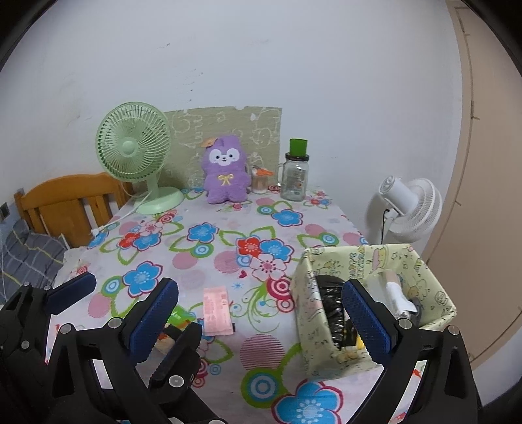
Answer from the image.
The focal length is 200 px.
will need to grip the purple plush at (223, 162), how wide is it That'd be about 12.7 cm.
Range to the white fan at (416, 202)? Depth: 60.1 cm.
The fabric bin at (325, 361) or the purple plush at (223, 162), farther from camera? the purple plush
